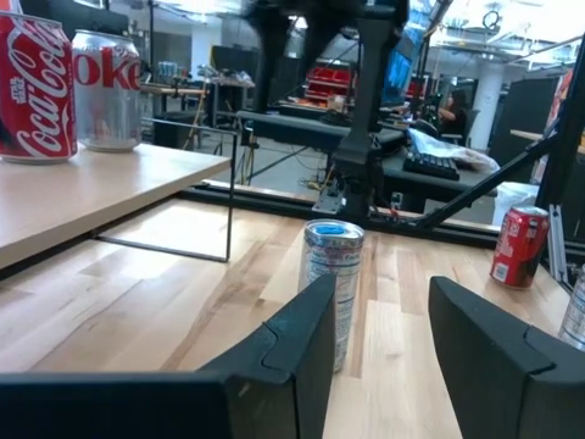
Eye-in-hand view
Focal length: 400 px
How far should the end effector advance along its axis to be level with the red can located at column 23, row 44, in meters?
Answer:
The fingertips would draw even with the red can located at column 23, row 44 after a forward move of 0.254 meters.
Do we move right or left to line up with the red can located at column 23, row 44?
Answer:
The lateral correction needed for the red can located at column 23, row 44 is to the left.
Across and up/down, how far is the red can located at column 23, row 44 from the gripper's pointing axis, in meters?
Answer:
The in-plane displacement from the gripper axis to the red can located at column 23, row 44 amounts to 0.278 meters to the left and 0.084 meters up.
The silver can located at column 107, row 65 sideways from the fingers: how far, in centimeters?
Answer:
The side-to-side move that centers the gripper on the silver can located at column 107, row 65 is 26.5 centimeters to the left.
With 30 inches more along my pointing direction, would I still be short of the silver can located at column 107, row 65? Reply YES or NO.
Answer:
NO.
